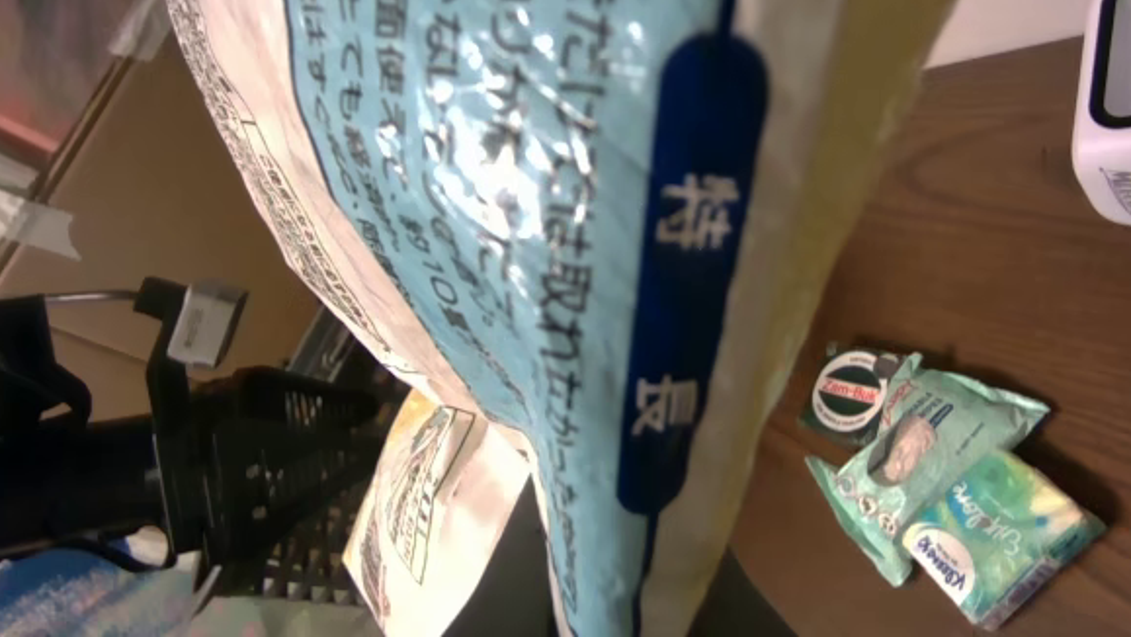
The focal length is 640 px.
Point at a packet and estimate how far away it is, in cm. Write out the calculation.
Pixel: (956, 419)
Endpoints: (845, 531), (974, 379)
Apparent size = √((974 - 845)² + (531 - 379)²) = 199 px
Actual size ≈ 11.5 cm
Depth = focal length · actual size / apparent size = 640 · 11.5 / 199 = 37.0 cm
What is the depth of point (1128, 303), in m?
0.334
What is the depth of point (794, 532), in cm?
43.0
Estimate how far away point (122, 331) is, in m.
0.788
